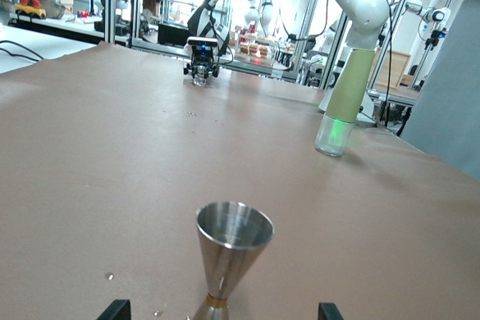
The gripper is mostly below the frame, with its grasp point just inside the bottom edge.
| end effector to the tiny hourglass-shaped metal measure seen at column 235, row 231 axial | 2 in |
